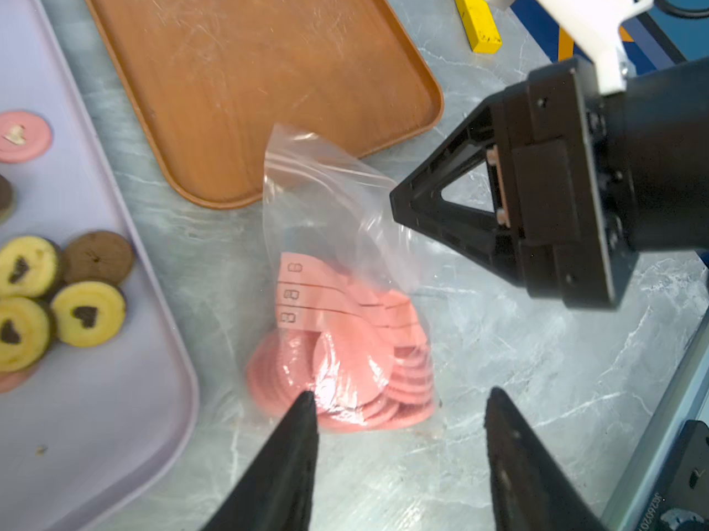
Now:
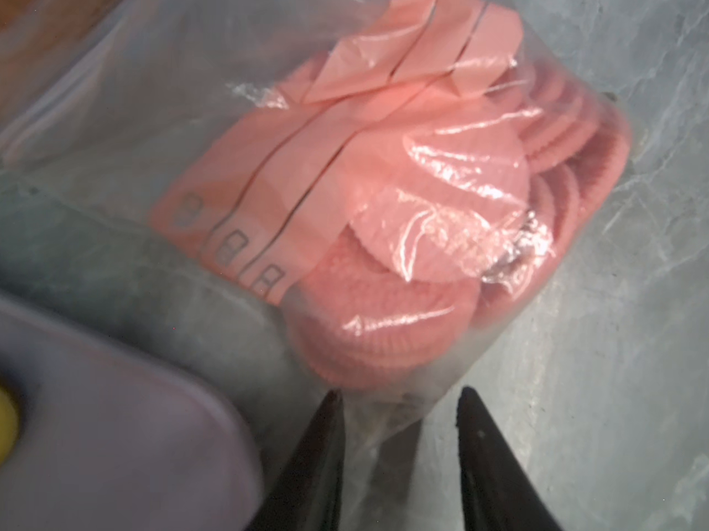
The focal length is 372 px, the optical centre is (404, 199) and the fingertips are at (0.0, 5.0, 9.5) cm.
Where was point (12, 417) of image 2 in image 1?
[119, 325]
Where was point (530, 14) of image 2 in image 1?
[445, 317]
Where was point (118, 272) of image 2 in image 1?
[195, 297]
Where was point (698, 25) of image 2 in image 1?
[518, 382]
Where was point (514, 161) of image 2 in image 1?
[378, 383]
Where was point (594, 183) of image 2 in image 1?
[398, 419]
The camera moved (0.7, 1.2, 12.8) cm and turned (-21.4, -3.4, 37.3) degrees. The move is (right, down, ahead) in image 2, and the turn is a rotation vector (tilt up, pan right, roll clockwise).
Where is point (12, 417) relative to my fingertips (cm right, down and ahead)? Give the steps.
In image 1: (119, 325)
Lens distortion: small
With the camera's turn undone = (119, 325) rotated by (21.4, 3.4, -37.3) degrees = (255, 305)
Disparity in x = 255 - 12 = 243 px
Pixels from centre = 255 - 404 = -149 px
Depth = (focal length * move right - pixels from centre * move ahead) / disparity = (372 * 0.7 - (-149) * 12.8) / 243 = (260.4 - (-1907.2)) / 243 = 2167.6 / 243 = 8.9 cm
Right of the camera ≈ -9.4 cm
Down from the camera ≈ 4.9 cm
From the fingertips = (right, down, depth) - fingertips = (-9.4, 4.9, 8.9) - (0.0, 5.0, 9.5) = (-9.4, -0.1, -0.6) cm
Would closing now pinch that exact spot? no
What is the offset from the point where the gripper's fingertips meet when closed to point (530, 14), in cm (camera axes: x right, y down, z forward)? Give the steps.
In image 1: (445, 317)
Lens distortion: small, but non-square pixels can throw off triangulation
Depth by eye ≈ 14.1 cm
Right of the camera ≈ 4.8 cm
Down from the camera ≈ -6.6 cm
From the fingertips = (right, down, depth) - fingertips = (4.8, -6.6, 14.1) - (0.0, 5.0, 9.5) = (4.8, -11.6, 4.6) cm
Would closing now pinch that exact spot? no
